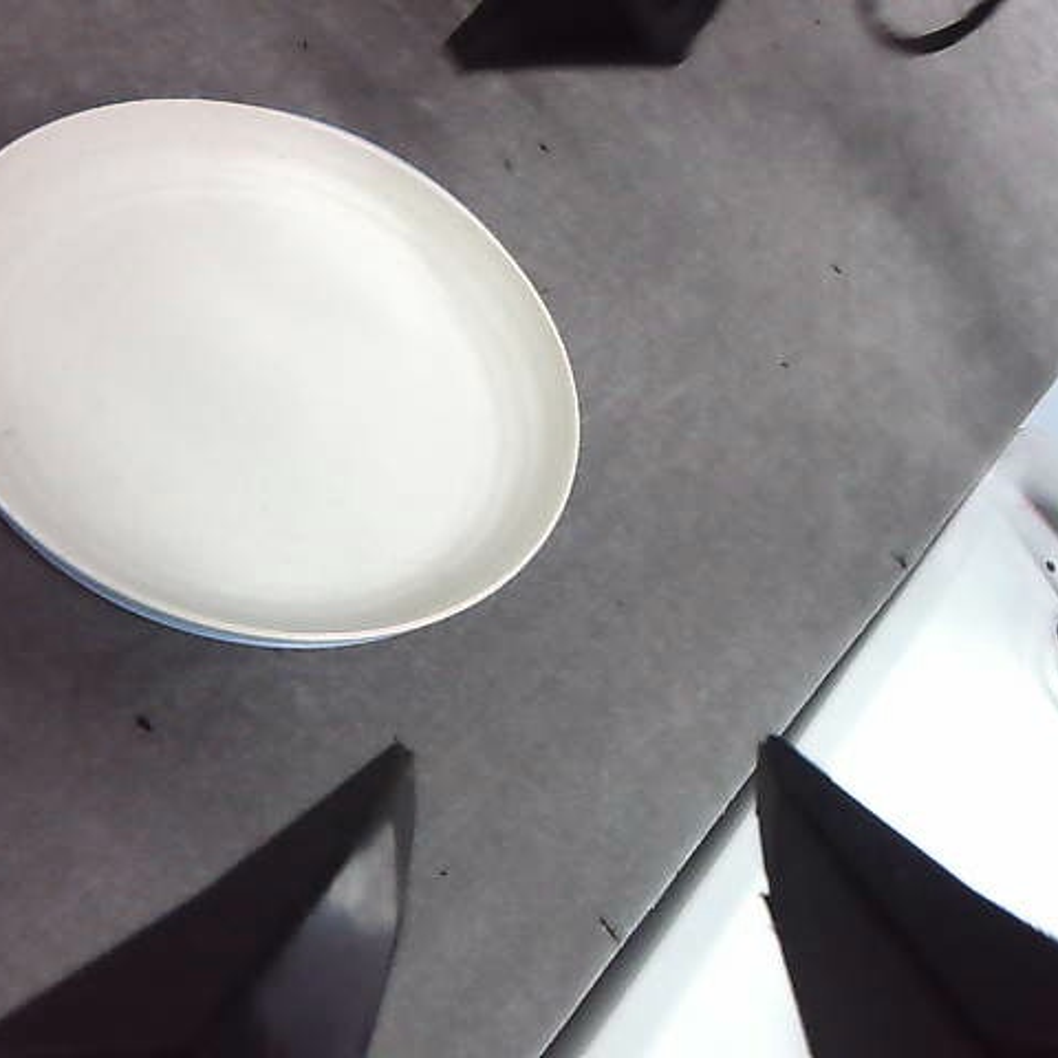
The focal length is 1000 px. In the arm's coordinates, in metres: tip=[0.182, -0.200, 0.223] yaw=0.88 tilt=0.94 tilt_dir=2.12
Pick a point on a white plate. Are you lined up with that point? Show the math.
White plate: pixel (236, 364)
Going straight down, the gripper lands at: (312, 956)
Offset right in the picture: about -0.052 m
Offset up in the picture: about 0.182 m
Picture right, in the arm's axes = (cos(yaw), sin(yaw)) = (cos(0.88), sin(0.88)) = (0.637, 0.771)
Picture up, in the arm's axes = (-sin(yaw), cos(yaw)) = (-0.771, 0.637)
Move = offset right * picture right + offset up * picture up = -0.052 * (0.637, 0.771) + 0.182 * (-0.771, 0.637) = (-0.173, 0.076) m
Target = tip + move = (0.182, -0.200) + (-0.173, 0.076) = (0.009, -0.124) m
Length of the move = sqrt((-0.173)^2 + 0.076^2) = 0.189 m
Lined up (within 0.02 m)? 0.189 >= 0.02, so no
